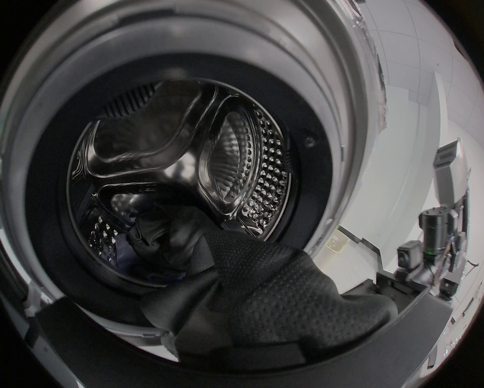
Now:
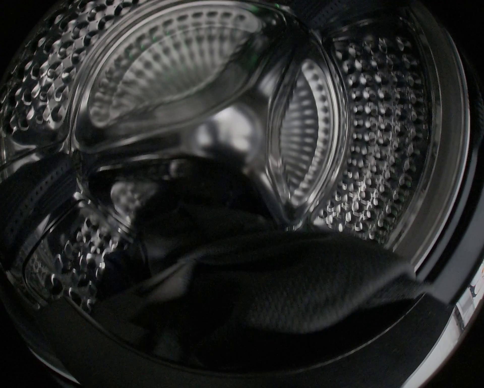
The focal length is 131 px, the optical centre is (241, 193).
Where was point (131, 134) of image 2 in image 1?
[125, 170]
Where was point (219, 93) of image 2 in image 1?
[172, 151]
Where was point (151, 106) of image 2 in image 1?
[136, 157]
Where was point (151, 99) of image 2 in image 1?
[139, 153]
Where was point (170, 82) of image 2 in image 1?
[148, 144]
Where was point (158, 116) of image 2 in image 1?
[143, 162]
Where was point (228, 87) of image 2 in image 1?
[176, 148]
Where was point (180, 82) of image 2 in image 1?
[153, 144]
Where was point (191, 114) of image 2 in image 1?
[160, 162]
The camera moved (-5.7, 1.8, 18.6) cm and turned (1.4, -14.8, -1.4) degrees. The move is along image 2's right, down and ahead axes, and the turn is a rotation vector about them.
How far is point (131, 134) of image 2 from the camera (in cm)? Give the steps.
In image 1: (125, 170)
Lens distortion: too large to triangulate
Depth by eye ≈ 12.0 cm
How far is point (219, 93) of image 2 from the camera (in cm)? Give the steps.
In image 1: (172, 151)
Lens distortion: too large to triangulate
Depth by eye ≈ 12.1 cm
